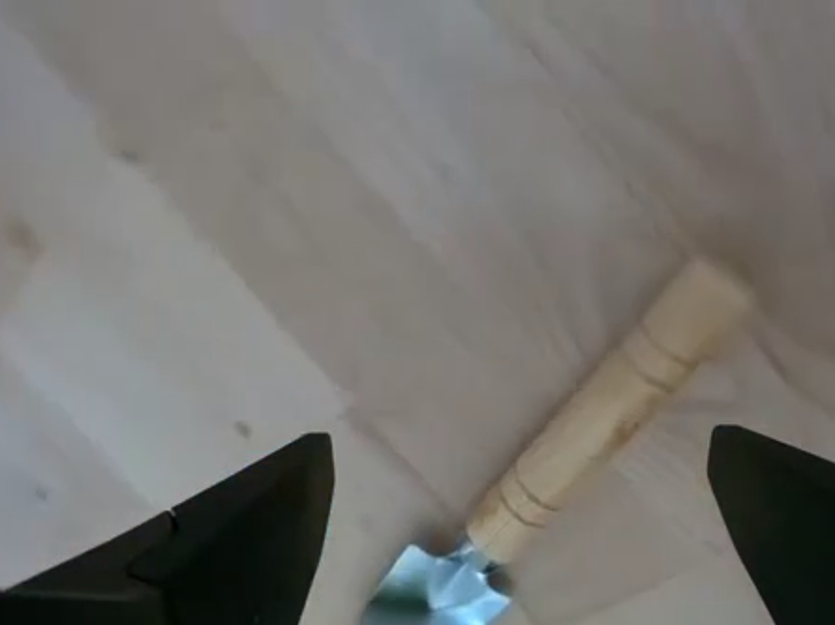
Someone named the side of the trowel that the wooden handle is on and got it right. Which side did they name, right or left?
right
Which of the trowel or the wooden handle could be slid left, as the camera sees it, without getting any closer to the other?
the trowel
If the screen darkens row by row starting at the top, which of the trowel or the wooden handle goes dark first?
the wooden handle
